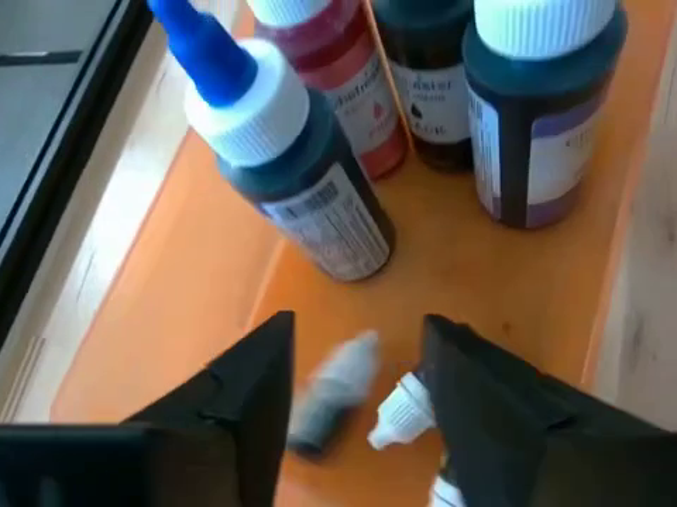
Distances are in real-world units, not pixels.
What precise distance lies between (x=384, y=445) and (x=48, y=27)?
2594mm

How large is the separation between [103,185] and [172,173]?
0.156ft

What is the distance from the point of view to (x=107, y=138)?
26.5 cm

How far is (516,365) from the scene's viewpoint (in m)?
0.079

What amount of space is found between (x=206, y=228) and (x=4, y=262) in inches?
4.50

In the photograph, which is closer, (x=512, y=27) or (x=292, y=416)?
(x=512, y=27)

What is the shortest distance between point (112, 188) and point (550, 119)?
0.737 feet

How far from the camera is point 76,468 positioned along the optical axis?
0.034 metres

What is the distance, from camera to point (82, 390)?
0.205m

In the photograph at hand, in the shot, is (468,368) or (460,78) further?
(460,78)

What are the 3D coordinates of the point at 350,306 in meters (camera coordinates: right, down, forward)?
(0.005, 0.021, 0.178)

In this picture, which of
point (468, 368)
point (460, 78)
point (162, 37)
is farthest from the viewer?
point (162, 37)

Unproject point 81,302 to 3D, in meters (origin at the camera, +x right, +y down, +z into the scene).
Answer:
(-0.130, 0.025, 0.225)

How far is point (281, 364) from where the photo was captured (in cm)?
8.1

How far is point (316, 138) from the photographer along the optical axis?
11.4 cm

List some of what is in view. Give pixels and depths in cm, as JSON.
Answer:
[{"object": "tiny grey food coloring bottle", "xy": [336, 387], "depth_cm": 15.5}, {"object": "orange tray", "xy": [175, 224], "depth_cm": 22.3}]

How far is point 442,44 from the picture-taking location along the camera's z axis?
0.123 meters

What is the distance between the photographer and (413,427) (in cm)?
13.8
